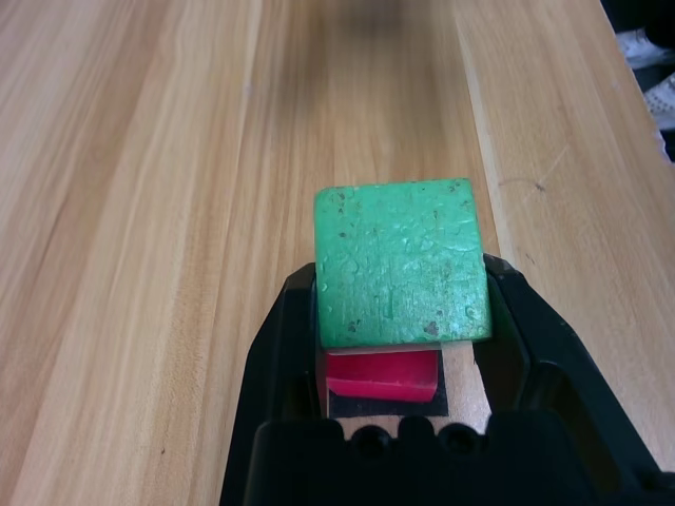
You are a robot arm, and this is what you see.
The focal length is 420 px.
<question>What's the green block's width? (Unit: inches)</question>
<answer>1.6 inches</answer>
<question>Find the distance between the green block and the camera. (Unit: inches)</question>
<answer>3.9 inches</answer>
